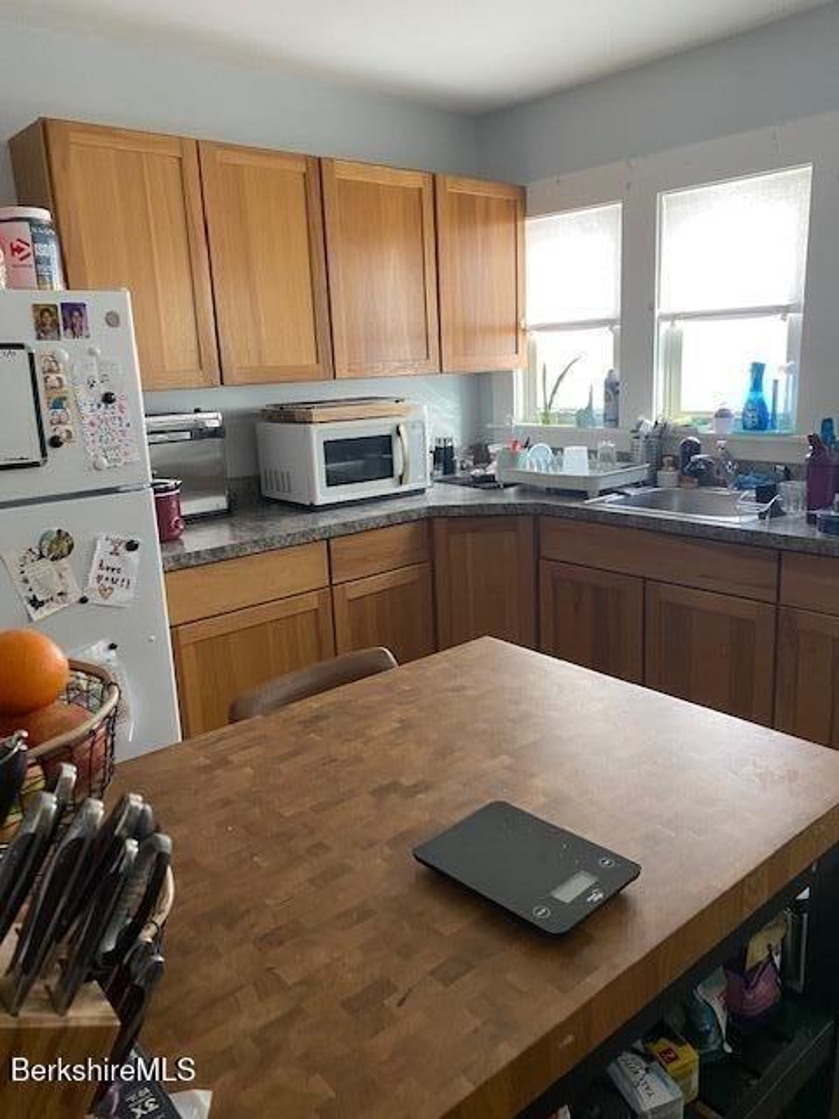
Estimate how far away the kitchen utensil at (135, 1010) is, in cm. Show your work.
Edges: (155, 945), (111, 1063)
Actual size ~ 8.2 cm
Size in pixels = sqrt((155 - 111)**2 + (1063 - 945)**2) = 126 px
Focal length ~ 840 px
Depth = focal length * actual size / size in pixels = 840 * 8.2 / 126 = 54.7 cm
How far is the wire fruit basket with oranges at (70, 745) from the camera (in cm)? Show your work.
Edges: (98, 665), (42, 786)
Actual size ~ 12.6 cm
Size in pixels = sqrt((98 - 42)**2 + (786 - 665)**2) = 133 px
Depth = focal length * actual size / size in pixels = 840 * 12.6 / 133 = 79.6 cm
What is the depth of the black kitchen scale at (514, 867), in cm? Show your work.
Edges: (414, 849), (640, 872)
Actual size ~ 22.9 cm
Size in pixels = sqrt((640 - 414)**2 + (872 - 849)**2) = 227 px
Depth = focal length * actual size / size in pixels = 840 * 22.9 / 227 = 84.7 cm
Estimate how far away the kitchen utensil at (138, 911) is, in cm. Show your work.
Edges: (160, 832), (109, 970)
Actual size ~ 9.2 cm
Size in pixels = sqrt((160 - 109)**2 + (970 - 832)**2) = 147 px
Depth = focal length * actual size / size in pixels = 840 * 9.2 / 147 = 52.6 cm
